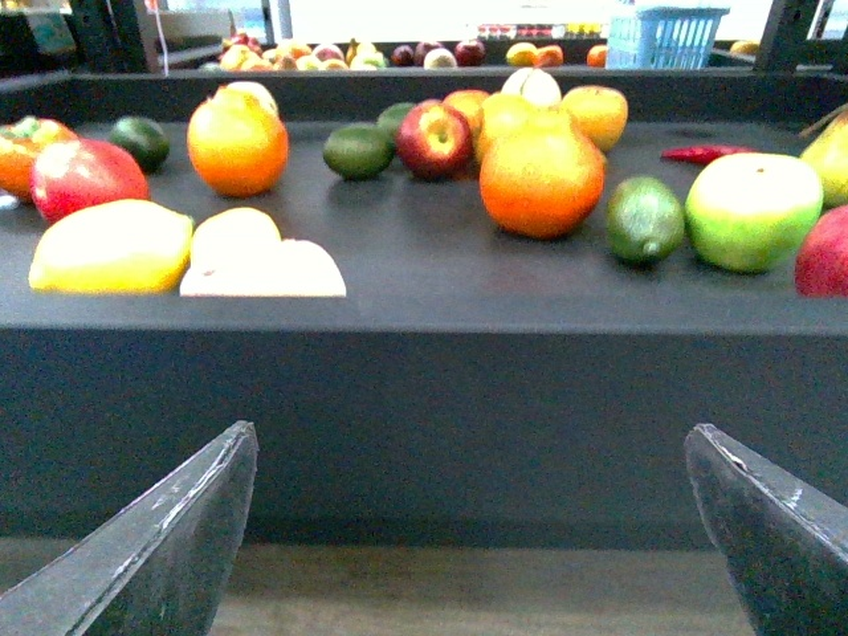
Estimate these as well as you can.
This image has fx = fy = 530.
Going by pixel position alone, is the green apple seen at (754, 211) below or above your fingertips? The green apple seen at (754, 211) appears above the fingertips in the picture.
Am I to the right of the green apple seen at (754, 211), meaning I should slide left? no
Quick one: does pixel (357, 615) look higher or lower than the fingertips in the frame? In the frame, pixel (357, 615) appears lower than the fingertips.
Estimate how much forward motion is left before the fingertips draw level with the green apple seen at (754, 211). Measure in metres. Roughly 0.248 metres ahead of the tips.
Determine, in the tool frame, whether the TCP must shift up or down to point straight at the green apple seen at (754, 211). Shift down.
